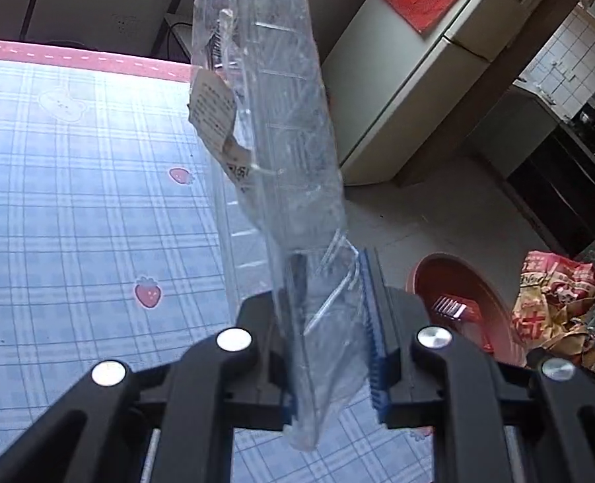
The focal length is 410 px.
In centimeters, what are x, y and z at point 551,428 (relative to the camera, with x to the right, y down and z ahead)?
(4.1, 3.4, 5.3)

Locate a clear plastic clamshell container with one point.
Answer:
(263, 83)

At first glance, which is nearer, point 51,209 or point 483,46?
point 51,209

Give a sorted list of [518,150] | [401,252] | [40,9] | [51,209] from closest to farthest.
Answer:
[51,209] < [40,9] < [401,252] < [518,150]

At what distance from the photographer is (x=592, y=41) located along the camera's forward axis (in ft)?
8.725

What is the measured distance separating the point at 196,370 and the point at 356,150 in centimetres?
178.0

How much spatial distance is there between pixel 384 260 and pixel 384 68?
844 mm

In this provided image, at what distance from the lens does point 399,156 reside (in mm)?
1999

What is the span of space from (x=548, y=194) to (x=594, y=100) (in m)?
1.006

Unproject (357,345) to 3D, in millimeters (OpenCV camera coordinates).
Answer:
(13, 23, 87)

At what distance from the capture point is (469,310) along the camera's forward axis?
0.649m

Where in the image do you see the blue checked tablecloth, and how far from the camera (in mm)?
(65,201), 358 mm

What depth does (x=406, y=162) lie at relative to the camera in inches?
85.43

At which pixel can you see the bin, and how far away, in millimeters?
[453, 278], 719 millimeters

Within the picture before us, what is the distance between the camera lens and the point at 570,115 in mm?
3014

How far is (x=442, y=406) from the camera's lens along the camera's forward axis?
0.222ft

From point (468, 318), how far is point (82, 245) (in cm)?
59.0

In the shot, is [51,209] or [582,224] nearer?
[51,209]

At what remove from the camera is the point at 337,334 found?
0.279ft

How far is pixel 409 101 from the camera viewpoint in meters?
1.588
